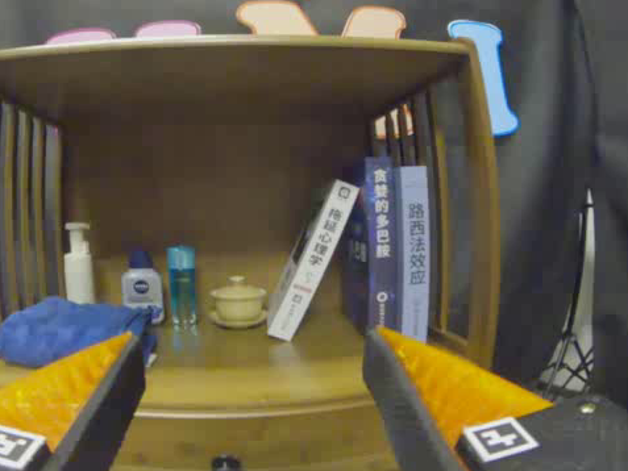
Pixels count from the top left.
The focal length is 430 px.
Measured from the camera, the closer of the spot at pixel (433, 263) and the spot at pixel (246, 75) is the spot at pixel (246, 75).
Looking through the camera, the spot at pixel (608, 37) is about 79.3 cm away.
The depth of the spot at pixel (74, 129) exceeds that of the spot at pixel (377, 278) by 9.6 cm.
Of the spot at pixel (265, 461) and the spot at pixel (209, 367), the more distant from the viewpoint is the spot at pixel (209, 367).
Straight-line distance, the spot at pixel (265, 461) to the spot at pixel (377, 278): 28.2 cm.
